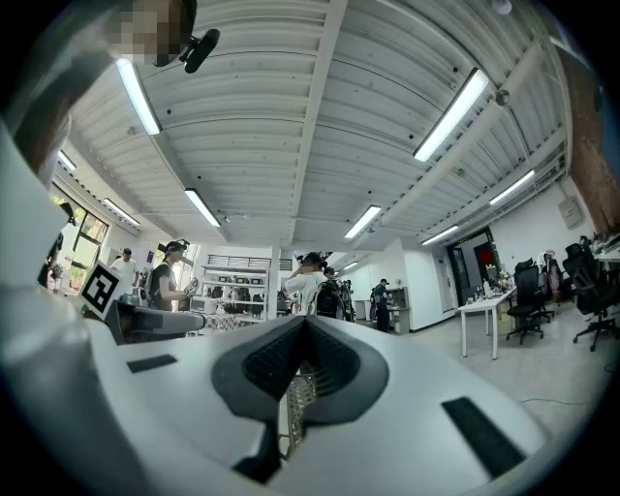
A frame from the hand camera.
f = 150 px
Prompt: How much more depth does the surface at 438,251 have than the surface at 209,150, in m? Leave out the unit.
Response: 2.33

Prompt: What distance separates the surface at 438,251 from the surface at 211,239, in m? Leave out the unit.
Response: 7.22

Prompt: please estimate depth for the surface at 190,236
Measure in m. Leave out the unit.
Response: 3.81

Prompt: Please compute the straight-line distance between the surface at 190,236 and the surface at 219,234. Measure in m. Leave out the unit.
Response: 1.28

